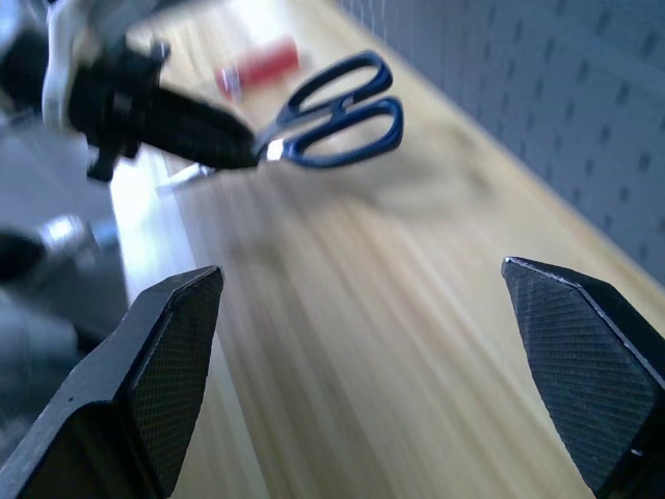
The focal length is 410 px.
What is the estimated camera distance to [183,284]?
8.2 centimetres

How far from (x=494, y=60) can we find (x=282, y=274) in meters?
0.20

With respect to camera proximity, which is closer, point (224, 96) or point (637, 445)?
point (637, 445)

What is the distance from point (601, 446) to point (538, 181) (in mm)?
234

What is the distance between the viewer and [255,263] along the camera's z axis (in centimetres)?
27.8

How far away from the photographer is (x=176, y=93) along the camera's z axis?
0.25m

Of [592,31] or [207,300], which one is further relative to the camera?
[592,31]

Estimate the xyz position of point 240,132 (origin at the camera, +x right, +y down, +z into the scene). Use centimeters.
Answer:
(-5.7, -7.8, 27.6)

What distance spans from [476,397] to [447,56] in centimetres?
25.0

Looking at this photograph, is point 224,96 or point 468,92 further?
point 224,96

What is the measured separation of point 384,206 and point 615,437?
225mm

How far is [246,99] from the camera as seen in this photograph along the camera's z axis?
1.278 feet

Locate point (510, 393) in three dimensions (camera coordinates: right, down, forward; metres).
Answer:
(0.092, 0.072, 0.201)

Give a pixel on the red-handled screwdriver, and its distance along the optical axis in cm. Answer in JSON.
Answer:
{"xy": [259, 62], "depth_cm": 42.0}

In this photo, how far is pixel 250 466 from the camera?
207mm

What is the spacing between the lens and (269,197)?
1.014 feet

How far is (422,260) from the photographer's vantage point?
0.25 metres

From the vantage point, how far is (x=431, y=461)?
192 millimetres
